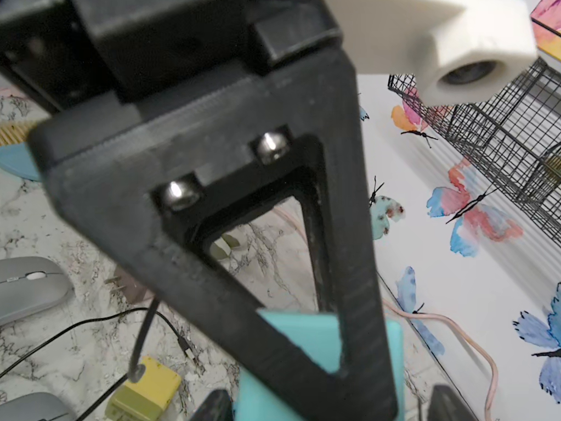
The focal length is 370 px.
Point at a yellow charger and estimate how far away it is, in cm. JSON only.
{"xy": [140, 400], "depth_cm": 29.7}
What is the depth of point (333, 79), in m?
0.079
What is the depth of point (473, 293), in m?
0.561
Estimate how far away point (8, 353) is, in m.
0.297
